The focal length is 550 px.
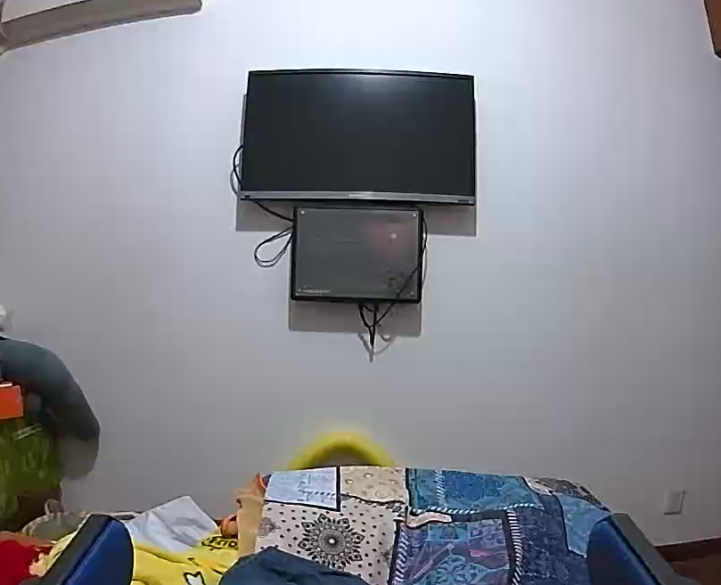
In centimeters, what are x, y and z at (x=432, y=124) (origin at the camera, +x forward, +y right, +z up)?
(165.0, 22.2, 52.9)

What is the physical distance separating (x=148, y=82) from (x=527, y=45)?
4.300 ft

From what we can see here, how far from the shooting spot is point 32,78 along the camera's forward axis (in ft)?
5.658

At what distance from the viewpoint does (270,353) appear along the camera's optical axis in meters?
1.700

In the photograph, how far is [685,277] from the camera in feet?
5.618

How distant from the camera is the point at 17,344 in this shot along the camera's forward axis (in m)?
1.443

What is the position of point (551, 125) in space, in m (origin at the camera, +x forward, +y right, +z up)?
(1.722, 0.636, 0.577)

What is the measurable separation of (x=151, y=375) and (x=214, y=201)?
60.0cm

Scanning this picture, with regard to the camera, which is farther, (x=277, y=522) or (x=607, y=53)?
(x=607, y=53)

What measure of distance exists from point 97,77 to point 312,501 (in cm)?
168.1

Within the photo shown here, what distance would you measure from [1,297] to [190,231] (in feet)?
2.552

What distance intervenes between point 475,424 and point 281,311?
28.24 inches

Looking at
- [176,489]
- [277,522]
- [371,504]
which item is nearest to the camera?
[277,522]

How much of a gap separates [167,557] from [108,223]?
134.4cm

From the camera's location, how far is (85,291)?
169.4 centimetres

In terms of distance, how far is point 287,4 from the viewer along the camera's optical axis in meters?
1.730

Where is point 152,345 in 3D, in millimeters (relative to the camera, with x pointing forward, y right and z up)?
(1694, -676, -162)

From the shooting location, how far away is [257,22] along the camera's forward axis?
1.727m

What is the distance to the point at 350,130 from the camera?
1650 millimetres

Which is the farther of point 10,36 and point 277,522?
point 10,36

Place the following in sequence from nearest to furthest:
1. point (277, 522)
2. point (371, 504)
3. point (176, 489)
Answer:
point (277, 522) → point (371, 504) → point (176, 489)

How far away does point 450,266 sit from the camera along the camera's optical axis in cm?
170.9
